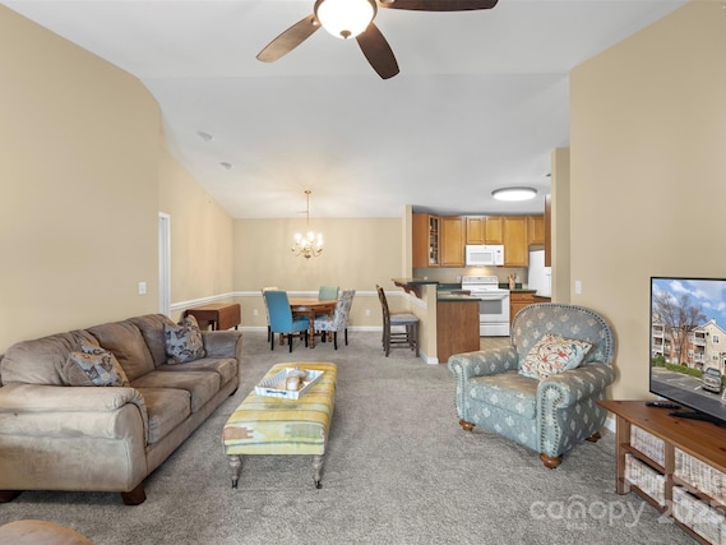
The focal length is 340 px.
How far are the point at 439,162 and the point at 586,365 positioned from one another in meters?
3.11

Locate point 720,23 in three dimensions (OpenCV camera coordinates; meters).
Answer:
(1.99, -1.39, 1.99)

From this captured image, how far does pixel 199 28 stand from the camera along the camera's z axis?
7.88ft

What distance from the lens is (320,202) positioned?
6245mm

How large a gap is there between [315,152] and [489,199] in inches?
126

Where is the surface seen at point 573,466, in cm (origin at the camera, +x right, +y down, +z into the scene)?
(134, 124, 223)

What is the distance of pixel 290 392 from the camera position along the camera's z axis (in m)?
2.18

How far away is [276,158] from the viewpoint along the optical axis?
4.55 metres

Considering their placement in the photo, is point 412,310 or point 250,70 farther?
point 412,310

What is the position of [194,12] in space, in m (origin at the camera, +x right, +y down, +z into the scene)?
(-1.14, -1.76, 2.23)

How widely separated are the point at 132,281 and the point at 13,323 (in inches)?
43.1

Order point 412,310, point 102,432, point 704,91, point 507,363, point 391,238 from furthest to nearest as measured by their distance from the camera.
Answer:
point 391,238 > point 412,310 > point 507,363 > point 704,91 > point 102,432

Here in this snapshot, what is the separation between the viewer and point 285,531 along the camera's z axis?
1.63 metres

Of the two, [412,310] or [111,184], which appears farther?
[412,310]

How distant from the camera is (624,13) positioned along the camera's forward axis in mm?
2314

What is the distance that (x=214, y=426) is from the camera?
2.70m

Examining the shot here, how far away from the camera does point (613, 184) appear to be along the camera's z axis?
8.81 feet

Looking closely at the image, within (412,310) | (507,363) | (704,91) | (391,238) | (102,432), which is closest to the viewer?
(102,432)

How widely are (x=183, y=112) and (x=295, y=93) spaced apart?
1364 mm

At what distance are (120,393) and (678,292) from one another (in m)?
3.00

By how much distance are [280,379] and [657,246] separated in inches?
109

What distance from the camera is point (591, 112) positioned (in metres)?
2.84
